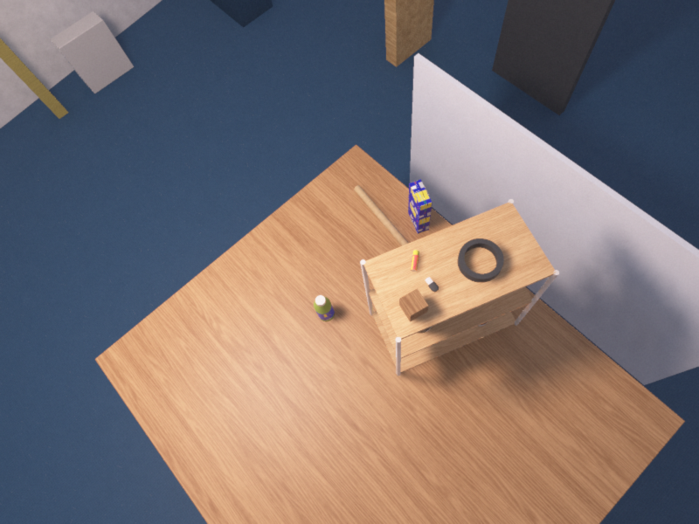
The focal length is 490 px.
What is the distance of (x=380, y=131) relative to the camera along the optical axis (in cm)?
267.0

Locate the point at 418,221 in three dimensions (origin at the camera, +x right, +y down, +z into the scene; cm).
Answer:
(22.2, -13.0, 157.2)

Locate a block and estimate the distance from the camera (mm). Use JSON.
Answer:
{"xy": [413, 305], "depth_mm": 1074}

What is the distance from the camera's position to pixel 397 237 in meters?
1.636

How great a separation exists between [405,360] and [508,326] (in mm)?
334

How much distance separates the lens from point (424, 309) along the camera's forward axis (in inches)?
42.49

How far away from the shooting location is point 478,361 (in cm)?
147.5

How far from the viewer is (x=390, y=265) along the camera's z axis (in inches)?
45.89

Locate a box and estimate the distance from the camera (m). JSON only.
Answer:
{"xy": [419, 206], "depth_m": 1.486}

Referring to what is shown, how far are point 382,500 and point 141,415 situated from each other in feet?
2.513

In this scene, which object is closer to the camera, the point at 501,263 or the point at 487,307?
the point at 501,263

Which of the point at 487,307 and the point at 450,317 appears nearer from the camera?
the point at 450,317

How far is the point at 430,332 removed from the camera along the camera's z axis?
130.3 centimetres

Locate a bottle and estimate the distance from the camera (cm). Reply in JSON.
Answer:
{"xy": [323, 308], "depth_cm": 147.0}

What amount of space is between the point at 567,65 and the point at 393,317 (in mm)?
1871

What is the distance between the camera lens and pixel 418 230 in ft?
5.365

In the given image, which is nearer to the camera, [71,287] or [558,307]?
[558,307]

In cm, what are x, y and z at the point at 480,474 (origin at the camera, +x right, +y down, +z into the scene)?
(36.1, 58.7, 135.5)

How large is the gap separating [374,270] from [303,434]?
0.591 meters

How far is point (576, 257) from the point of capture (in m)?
1.790
